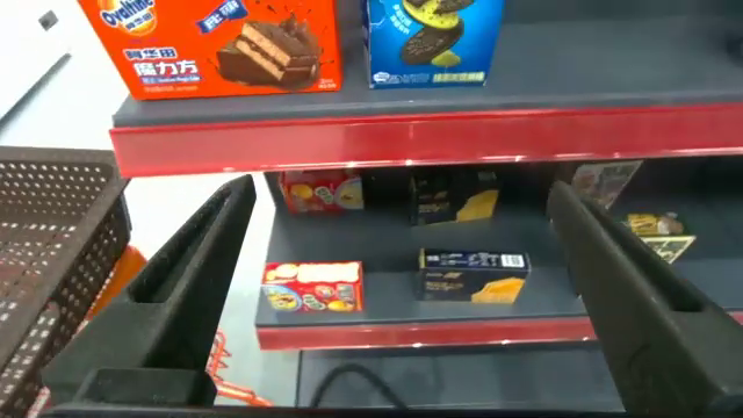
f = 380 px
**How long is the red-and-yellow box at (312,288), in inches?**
5.9

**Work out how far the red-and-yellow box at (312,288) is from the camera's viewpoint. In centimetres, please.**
57.8

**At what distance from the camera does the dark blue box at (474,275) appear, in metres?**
0.581

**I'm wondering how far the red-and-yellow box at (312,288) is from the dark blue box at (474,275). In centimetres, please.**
24.5

